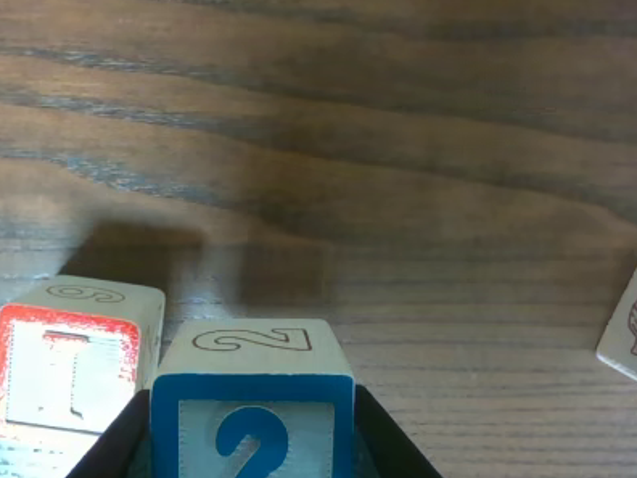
the point at (306,185) z-depth: 13.2 cm.
the point at (168,335) z distance from camera: 13.2 cm.
the point at (509,333) z distance from camera: 14.3 cm.
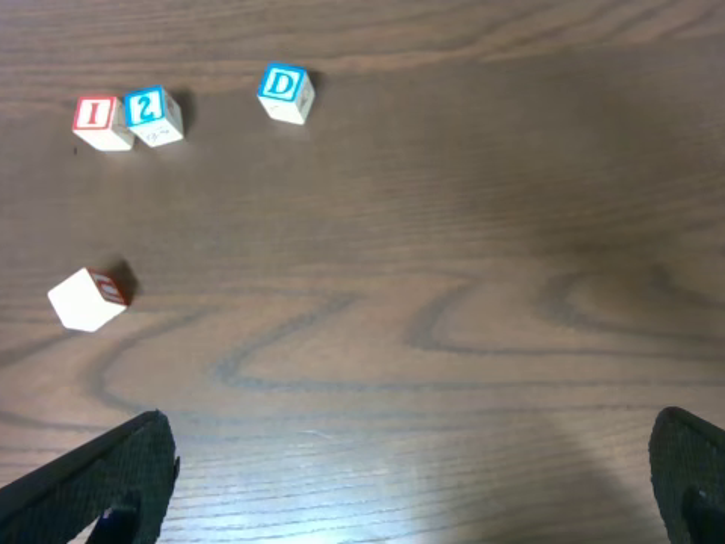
the point at (549,298) z-depth: 33.2 cm.
the point at (233,275) z distance from camera: 37.2 cm.
the point at (150,401) z distance from camera: 35.9 cm.
